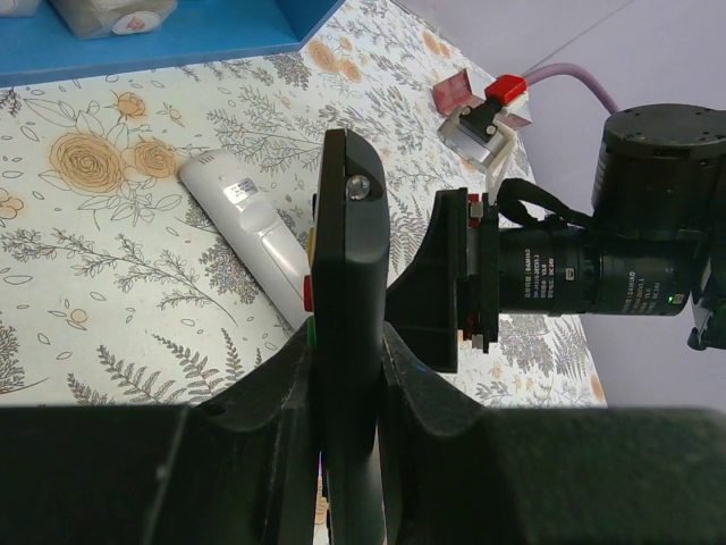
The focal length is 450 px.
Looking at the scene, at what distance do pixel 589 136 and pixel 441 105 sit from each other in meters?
0.356

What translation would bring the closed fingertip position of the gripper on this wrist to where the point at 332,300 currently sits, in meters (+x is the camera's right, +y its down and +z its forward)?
(-0.002, -0.014, -0.075)

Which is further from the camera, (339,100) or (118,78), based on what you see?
(339,100)

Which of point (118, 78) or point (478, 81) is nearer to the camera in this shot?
point (118, 78)

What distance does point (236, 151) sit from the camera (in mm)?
339

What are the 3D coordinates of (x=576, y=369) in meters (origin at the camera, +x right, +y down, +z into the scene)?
(0.332, 0.138, 0.659)

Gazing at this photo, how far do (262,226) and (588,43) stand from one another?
2.638 ft

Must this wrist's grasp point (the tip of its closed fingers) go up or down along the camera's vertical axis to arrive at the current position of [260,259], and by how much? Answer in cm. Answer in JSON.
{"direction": "up", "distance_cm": 3.0}

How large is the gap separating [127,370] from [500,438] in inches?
9.70

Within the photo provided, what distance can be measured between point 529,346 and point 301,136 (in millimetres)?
391

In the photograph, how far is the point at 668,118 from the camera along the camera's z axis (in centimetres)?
22.1

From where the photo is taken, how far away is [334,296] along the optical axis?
7.4 centimetres

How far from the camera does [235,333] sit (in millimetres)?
288

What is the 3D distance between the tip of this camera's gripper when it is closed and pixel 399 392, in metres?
0.064

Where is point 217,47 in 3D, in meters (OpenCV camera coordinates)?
(-0.107, -0.179, 0.345)

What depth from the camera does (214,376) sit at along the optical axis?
270 mm

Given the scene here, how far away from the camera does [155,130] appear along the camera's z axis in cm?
29.6

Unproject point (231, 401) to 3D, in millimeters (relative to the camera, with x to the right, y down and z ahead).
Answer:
(-22, 23, 81)

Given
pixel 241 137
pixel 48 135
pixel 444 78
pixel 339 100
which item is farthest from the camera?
pixel 444 78

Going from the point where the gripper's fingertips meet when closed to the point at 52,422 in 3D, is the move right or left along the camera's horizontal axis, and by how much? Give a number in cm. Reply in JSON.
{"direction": "left", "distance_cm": 2.2}

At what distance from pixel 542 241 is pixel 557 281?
1.00 inches

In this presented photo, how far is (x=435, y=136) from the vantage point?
582 millimetres

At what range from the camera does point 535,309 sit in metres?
0.273

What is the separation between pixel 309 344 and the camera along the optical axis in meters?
0.117

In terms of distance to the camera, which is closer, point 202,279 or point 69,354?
point 69,354

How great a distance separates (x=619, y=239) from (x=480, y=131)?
10.3cm

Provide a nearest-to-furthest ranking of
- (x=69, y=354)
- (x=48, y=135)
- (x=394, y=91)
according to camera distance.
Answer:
(x=69, y=354) → (x=48, y=135) → (x=394, y=91)
